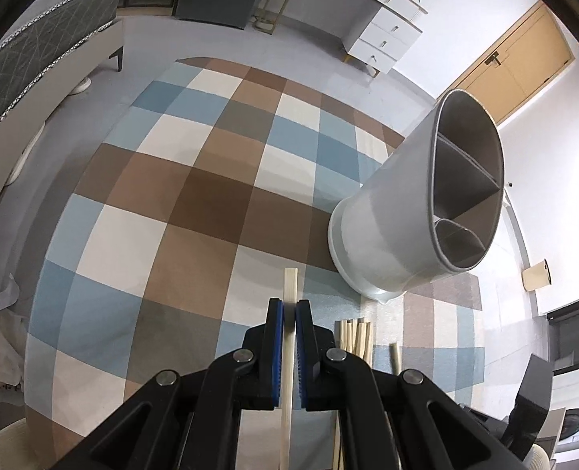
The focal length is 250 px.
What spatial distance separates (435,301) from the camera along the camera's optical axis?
27.2cm

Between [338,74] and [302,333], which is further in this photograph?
[338,74]

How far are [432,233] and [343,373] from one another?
10.4 centimetres

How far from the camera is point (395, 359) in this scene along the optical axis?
0.704 ft

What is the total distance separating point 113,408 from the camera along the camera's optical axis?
108mm

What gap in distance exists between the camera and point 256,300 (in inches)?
7.41

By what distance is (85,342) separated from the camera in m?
0.120

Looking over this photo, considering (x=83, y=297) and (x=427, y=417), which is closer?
(x=427, y=417)

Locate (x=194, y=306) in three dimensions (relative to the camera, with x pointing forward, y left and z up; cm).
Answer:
(16.7, 7.0, -5.2)

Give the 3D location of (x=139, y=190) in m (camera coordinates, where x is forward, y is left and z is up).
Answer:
(0.184, 0.130, 0.041)

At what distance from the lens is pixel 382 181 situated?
16.9 cm

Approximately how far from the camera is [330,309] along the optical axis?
21.0 centimetres

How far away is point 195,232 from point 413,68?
249.0 cm

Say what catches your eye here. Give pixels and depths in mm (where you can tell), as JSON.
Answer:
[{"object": "wooden door", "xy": [505, 71]}, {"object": "grey sofa", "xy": [29, 55]}, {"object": "pale wooden chopstick", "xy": [291, 285], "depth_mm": 133}, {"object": "checkered cloth", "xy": [169, 215], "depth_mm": 187}, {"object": "white utensil holder", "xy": [417, 215], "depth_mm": 137}]

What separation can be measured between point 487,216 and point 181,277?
259 millimetres

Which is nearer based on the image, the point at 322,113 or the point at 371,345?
the point at 371,345

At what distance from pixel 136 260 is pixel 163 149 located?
114mm

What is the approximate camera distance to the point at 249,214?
21.7 cm
